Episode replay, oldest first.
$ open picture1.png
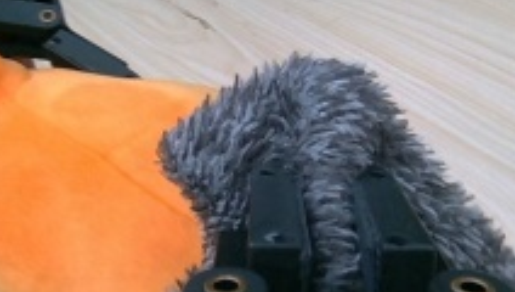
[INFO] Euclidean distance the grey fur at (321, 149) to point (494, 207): 167 mm
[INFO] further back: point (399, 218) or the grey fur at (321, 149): the grey fur at (321, 149)
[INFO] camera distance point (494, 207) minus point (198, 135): 119 mm
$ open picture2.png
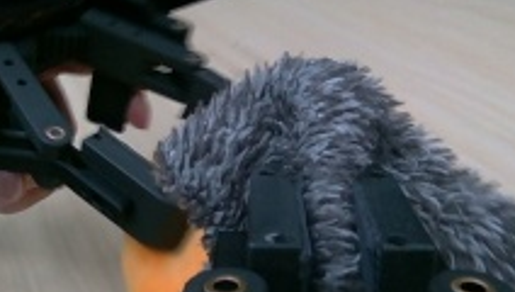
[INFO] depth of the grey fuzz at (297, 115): 117 mm
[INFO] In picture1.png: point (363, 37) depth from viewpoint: 365 mm
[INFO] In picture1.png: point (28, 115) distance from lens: 138 mm
